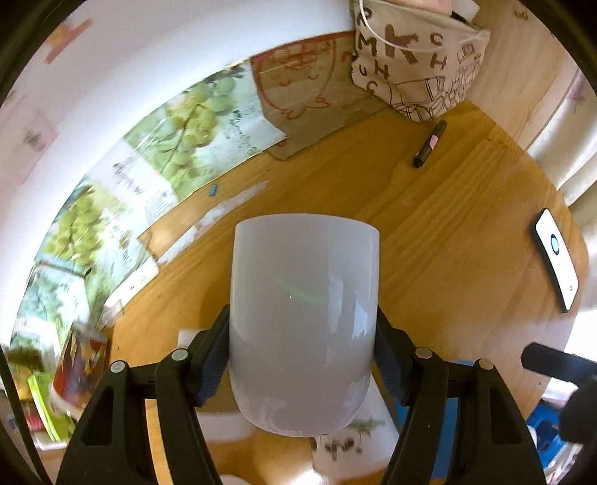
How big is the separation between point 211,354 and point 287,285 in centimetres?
3.9

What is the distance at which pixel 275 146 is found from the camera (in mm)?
253

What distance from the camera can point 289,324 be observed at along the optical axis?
0.077 m

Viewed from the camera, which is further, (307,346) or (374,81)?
(374,81)

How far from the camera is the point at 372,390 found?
5.07 inches

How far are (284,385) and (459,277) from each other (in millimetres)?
201

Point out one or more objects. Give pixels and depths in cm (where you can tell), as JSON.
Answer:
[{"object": "plain white cup", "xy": [304, 320], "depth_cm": 7.6}, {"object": "printed tote bag", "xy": [417, 63]}, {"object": "phone", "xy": [556, 257]}, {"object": "black marker", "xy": [428, 143], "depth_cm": 22.4}, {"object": "wooden table", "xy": [428, 231], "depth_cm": 20.4}]

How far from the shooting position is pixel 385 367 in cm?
7.8

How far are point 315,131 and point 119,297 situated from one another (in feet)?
1.054

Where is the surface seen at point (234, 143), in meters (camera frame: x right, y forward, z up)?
(-0.082, 0.263, 0.135)

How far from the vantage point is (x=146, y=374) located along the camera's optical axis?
6.3cm

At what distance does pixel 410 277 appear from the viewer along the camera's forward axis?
0.193m

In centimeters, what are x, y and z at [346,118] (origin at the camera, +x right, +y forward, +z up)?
(6.2, 25.9, 17.0)

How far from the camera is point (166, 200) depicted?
250 mm

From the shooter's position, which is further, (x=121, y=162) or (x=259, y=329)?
(x=121, y=162)

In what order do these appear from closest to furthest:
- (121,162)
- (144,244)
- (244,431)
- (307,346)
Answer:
(307,346), (244,431), (121,162), (144,244)

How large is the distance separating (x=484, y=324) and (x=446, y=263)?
8.1 cm

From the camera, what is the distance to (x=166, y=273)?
0.724 ft
